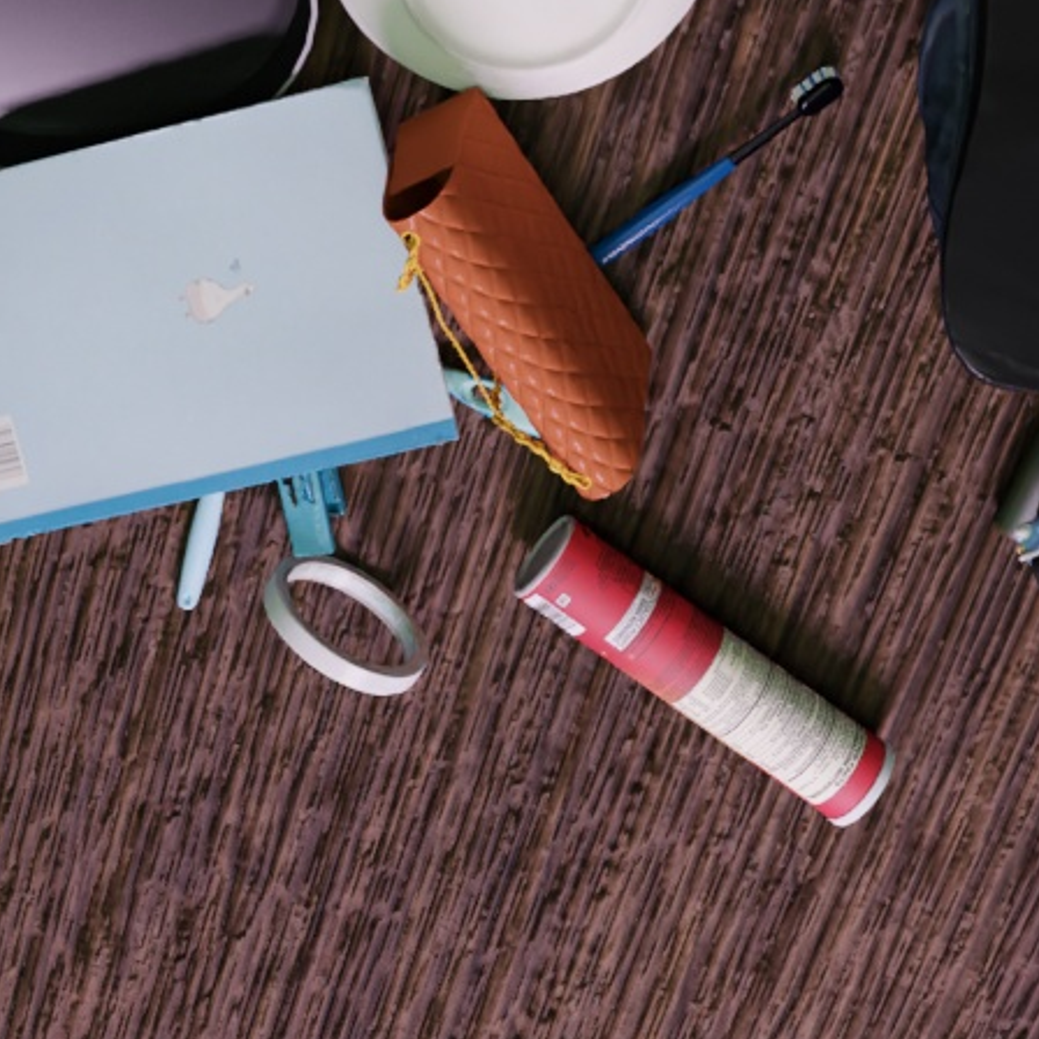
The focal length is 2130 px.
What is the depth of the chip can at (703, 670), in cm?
111.3
